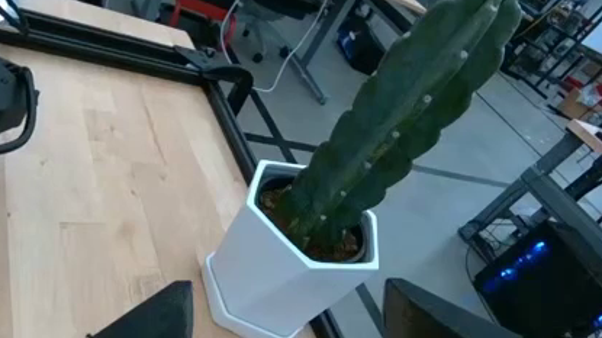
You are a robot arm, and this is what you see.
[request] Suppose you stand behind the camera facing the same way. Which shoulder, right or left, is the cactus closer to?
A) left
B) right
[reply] B
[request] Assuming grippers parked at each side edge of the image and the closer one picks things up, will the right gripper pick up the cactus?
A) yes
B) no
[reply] A
